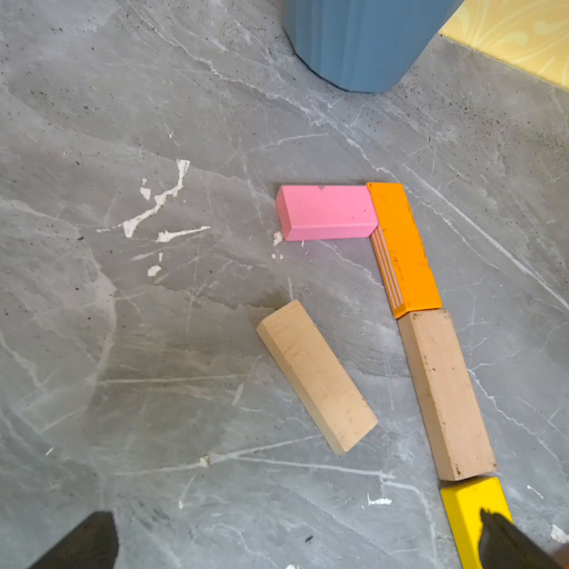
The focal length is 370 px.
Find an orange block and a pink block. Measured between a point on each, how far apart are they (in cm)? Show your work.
Orange block: at (411, 288), depth ≈ 22.8 cm
Pink block: at (322, 211), depth ≈ 22.6 cm
Gap across the image ≈ 6.9 cm
Depth gap = 22.8 - 22.6 = 0.2 cm
Total distance = √(gap across the image² + depth gap²) = √(6.9² + 0.2²) = 6.9 cm
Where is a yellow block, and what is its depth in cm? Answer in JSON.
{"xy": [474, 496], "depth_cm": 19.4}
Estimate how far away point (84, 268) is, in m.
0.187
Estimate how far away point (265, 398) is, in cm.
19.3
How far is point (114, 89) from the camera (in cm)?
22.7
